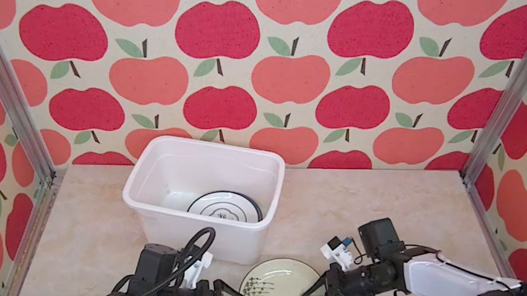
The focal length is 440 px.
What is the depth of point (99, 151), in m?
1.223
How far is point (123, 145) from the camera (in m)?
1.205
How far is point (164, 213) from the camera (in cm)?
92.4
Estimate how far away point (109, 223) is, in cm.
113.2
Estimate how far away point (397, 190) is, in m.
1.198
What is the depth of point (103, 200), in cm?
117.3
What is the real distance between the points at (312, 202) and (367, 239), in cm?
36.3
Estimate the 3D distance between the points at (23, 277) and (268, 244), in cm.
58.4
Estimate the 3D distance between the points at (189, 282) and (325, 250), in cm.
29.2
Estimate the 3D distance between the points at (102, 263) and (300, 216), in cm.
50.3
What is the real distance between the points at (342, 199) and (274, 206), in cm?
32.2
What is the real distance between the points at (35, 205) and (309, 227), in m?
0.752
